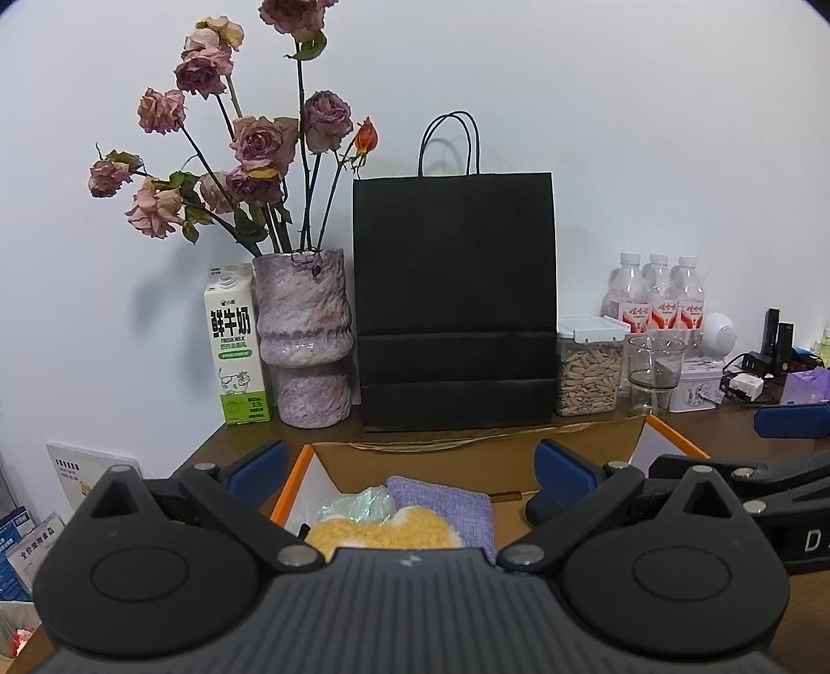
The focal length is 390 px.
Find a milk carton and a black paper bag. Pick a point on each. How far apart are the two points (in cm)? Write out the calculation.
Milk carton: at (229, 293), depth ~ 50.2 cm
Black paper bag: at (456, 256), depth ~ 46.8 cm
Gap in the image plane ~ 31.6 cm
Depth gap = 50.2 - 46.8 = 3.4 cm
Straight-line distance = sqrt(gap in the image plane**2 + depth gap**2) = sqrt(31.6**2 + 3.4**2) = 31.8 cm
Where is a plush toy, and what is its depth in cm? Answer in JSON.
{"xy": [413, 527], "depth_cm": 20.6}
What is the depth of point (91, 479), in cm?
72.2
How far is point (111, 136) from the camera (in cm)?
52.8
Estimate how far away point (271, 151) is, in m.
0.35
